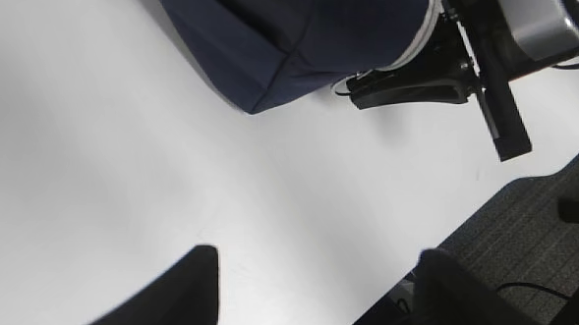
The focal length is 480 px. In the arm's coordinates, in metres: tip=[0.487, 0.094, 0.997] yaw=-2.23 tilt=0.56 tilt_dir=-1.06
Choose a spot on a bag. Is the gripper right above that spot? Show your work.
Bag: pixel (295, 20)
Spot straight below the gripper: (242, 268)
Error right in the picture ~ 0.007 m
Error up in the picture ~ 0.115 m
Picture right, in the arm's axes = (cos(yaw), sin(yaw)) = (cos(-2.23), sin(-2.23)) = (-0.612, -0.790)
Picture up, in the arm's axes = (-sin(yaw), cos(yaw)) = (0.790, -0.612)
Move = error right * picture right + error up * picture up = 0.007 * (-0.612, -0.790) + 0.115 * (0.790, -0.612) = (0.087, -0.076) m
New position = tip + move = (0.487, 0.094) + (0.087, -0.076) = (0.574, 0.018) m
Distance to move = sqrt(0.087**2 + (-0.076)**2) = 0.116 m
Lined up (within 0.02 m)? 0.116 >= 0.02, so no
